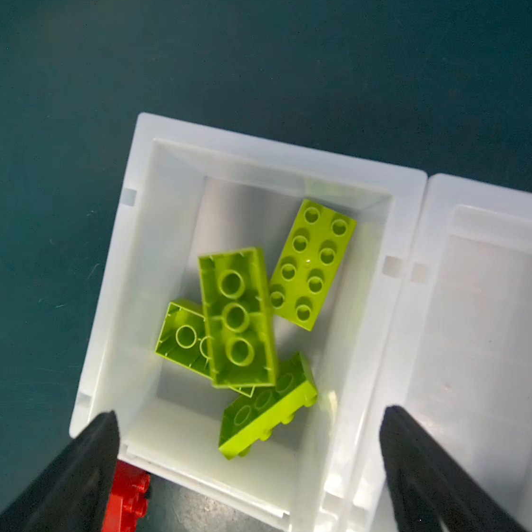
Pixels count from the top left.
**Please estimate the fingertips' distance from the green lego at (252, 417). Report lengths in centimetres.**
approx. 9.4 cm

**Please estimate the fingertips' distance from the green brick at (312, 254). Report lengths in centimetres.**
approx. 10.6 cm

